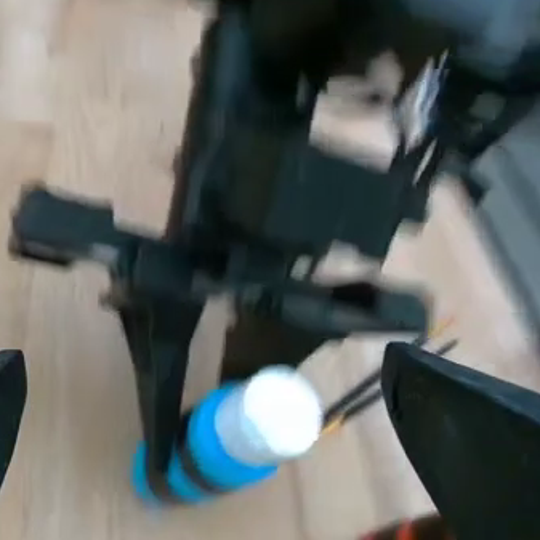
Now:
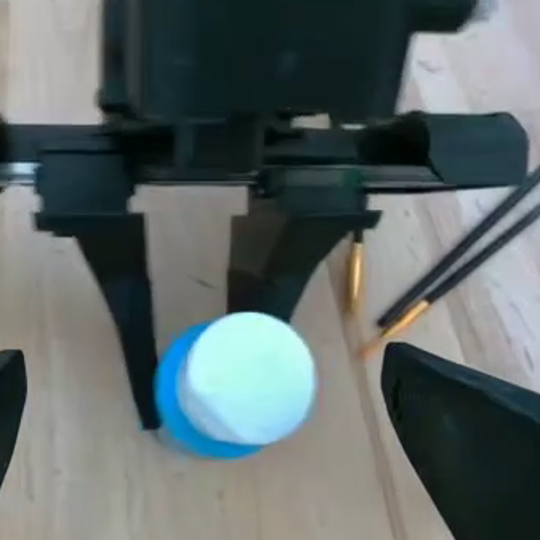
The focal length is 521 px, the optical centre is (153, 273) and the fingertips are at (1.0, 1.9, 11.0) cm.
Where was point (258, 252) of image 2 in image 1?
[254, 348]
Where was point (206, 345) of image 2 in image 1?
[254, 387]
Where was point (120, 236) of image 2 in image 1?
[183, 312]
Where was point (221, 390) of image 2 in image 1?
[263, 419]
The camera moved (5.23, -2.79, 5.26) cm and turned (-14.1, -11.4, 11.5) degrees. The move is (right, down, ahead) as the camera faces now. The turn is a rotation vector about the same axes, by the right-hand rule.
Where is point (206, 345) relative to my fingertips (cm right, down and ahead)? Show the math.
Same point in image 1: (254, 387)
Lens distortion: small
Without the rotation = (254, 387) rotated by (14.1, 11.4, -11.5) degrees = (373, 226)
Disparity in x = 373 - 206 = 167 px
Pixels from centre = 373 - 153 = 220 px
Depth = (focal length * move right - pixels from centre * move ahead) / disparity = (521 * 5.23 - 220 * 5.26) / 167 = (2724.83 - 1157.2) / 167 = 1567.63 / 167 = 9.4 cm
Right of the camera = (x - centre x) * depth / focal length = (206 - 153) * 9.4 / 521 = 1.0 cm
Down from the camera = (y - centre y) * depth / focal length = (345 - 273) * 9.4 / 521 = 1.3 cm
From the fingertips = (right, down, depth) - fingertips = (1.0, 1.3, 9.4) - (1.0, 1.9, 11.0) = (0.0, -0.6, -1.6) cm
Would closing now pinch that exact spot? maybe
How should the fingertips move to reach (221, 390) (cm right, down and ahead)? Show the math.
Same point in image 1: (263, 419)
Lens distortion: small
Without the rotation = (263, 419) rotated by (14.1, 11.4, -11.5) degrees = (387, 257)
Disparity in x = 387 - 221 = 166 px
Pixels from centre = 387 - 153 = 234 px
Depth = (focal length * move right - pixels from centre * move ahead) / disparity = (521 * 5.23 - 234 * 5.26) / 166 = (2724.83 - 1230.84) / 166 = 1493.99 / 166 = 9.0 cm
Right of the camera = (x - centre x) * depth / focal length = (221 - 153) * 9.0 / 521 = 1.2 cm
Down from the camera = (y - centre y) * depth / focal length = (390 - 273) * 9.0 / 521 = 2.0 cm
From the fingertips = (right, down, depth) - fingertips = (1.2, 2.0, 9.0) - (1.0, 1.9, 11.0) = (0.2, 0.1, -2.0) cm
Would closing now pinch that exact spot? yes
